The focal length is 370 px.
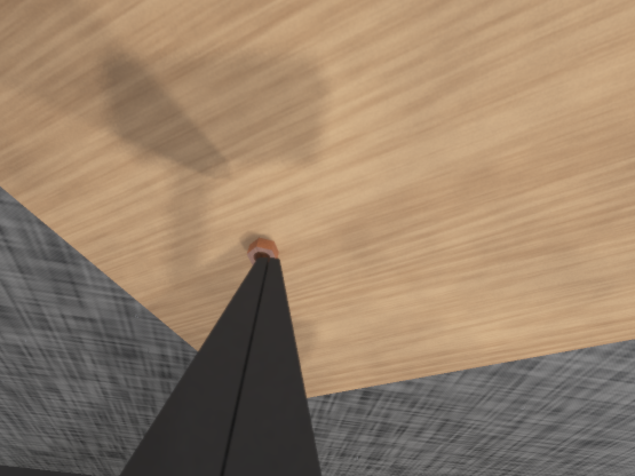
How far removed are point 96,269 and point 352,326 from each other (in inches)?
5.75

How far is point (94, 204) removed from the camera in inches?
6.79

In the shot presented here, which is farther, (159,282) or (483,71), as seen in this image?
(159,282)

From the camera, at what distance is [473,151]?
0.143m

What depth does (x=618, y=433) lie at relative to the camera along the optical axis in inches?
11.64

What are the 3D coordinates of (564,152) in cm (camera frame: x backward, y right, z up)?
(-14.0, 9.5, 3.3)

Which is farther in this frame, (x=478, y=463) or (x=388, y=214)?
(x=478, y=463)

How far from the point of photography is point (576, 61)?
119mm

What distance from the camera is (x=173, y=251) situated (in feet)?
0.622

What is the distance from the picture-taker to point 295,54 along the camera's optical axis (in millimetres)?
123

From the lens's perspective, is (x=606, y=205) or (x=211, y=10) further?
(x=606, y=205)

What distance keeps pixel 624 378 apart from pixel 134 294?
0.313 m

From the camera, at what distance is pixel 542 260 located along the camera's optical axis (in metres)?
0.178

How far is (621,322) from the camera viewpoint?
0.672 feet

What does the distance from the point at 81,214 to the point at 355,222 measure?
129mm

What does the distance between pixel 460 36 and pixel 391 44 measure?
0.022 meters

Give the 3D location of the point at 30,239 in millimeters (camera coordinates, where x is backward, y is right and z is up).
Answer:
(-191, -145, -1)
